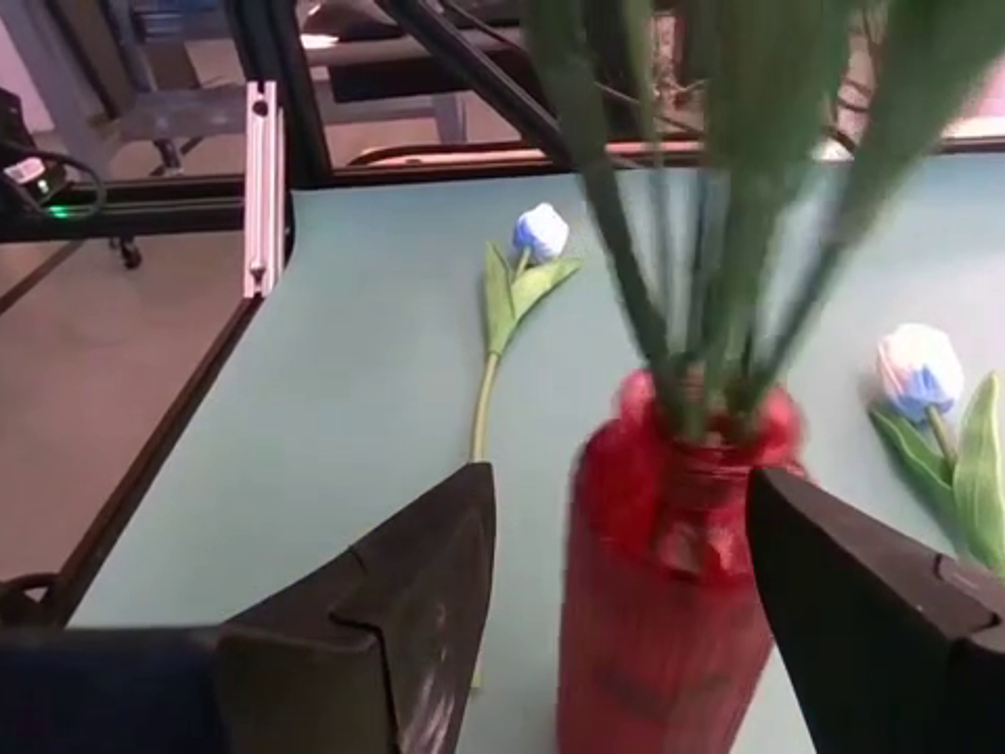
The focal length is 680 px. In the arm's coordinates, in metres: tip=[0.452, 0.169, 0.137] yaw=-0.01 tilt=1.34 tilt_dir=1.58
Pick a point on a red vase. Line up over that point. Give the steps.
Red vase: at (662, 597)
Where the gripper would land: (630, 604)
Offset right in the image: about 0.005 m
Offset up in the image: about 0.000 m
Image right, in the arm's axes = (cos(yaw), sin(yaw)) = (cos(-0.01), sin(-0.01)) = (1.000, -0.010)
Image up, in the arm's axes = (-sin(yaw), cos(yaw)) = (0.010, 1.000)
Move = offset right * image right + offset up * image up = 0.005 * (1.000, -0.010) + 0.000 * (0.010, 1.000) = (0.005, 0.000) m
Target = tip + move = (0.452, 0.169) + (0.005, 0.000) = (0.457, 0.169) m
Distance to move = sqrt(0.005^2 + 0.000^2) = 0.005 m
Lined up before the move (within 0.02 m)? 0.005 < 0.02, so yes
